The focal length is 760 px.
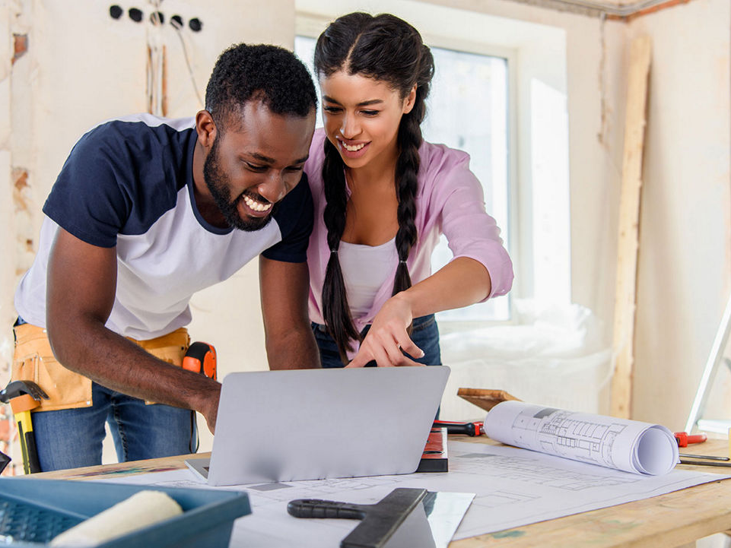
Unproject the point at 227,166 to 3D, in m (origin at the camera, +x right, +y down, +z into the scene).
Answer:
(-0.24, -0.19, 1.35)

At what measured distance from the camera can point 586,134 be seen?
12.3ft

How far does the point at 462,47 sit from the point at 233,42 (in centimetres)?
132

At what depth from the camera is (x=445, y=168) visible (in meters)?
1.66

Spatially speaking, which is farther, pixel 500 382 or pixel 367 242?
pixel 500 382

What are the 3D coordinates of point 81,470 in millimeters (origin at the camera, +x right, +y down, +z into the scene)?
(-405, 281, 1077)

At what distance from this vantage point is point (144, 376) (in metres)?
1.24

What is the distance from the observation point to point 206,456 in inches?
47.9

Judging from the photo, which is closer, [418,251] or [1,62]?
[418,251]

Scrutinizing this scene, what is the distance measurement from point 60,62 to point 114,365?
5.44 feet

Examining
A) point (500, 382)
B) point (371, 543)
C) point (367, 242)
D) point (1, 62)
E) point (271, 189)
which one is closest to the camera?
point (371, 543)

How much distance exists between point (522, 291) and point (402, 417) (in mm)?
2766

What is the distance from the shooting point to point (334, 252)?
1.64 metres

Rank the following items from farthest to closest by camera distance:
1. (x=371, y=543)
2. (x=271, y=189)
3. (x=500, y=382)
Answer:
1. (x=500, y=382)
2. (x=271, y=189)
3. (x=371, y=543)

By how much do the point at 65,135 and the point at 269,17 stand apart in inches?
35.3

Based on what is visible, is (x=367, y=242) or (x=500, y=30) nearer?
(x=367, y=242)

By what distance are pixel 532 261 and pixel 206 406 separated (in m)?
2.83

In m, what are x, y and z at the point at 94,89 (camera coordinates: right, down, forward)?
(-0.93, -0.63, 2.59)

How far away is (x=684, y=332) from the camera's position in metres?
3.63

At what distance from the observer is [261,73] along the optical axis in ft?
4.35

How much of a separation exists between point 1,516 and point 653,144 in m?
3.70

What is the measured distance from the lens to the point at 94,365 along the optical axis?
4.12 feet

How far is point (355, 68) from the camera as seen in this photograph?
4.86ft
